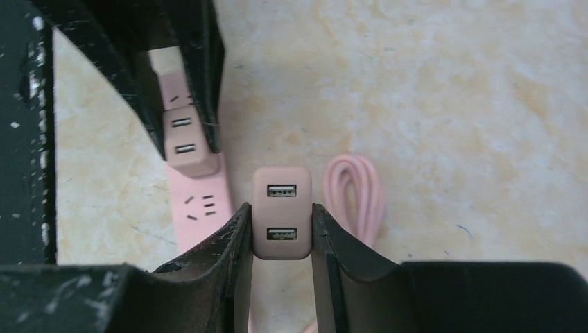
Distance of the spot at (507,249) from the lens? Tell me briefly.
0.279 metres.

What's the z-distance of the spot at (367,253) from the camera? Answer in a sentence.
The depth is 0.085 metres.

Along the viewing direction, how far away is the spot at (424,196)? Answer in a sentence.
That's 0.279 metres.

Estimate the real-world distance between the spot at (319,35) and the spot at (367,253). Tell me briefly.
Just about 0.253 metres.

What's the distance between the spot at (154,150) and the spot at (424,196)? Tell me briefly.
roughly 0.249 metres

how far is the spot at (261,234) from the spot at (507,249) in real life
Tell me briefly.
Approximately 0.269 metres.

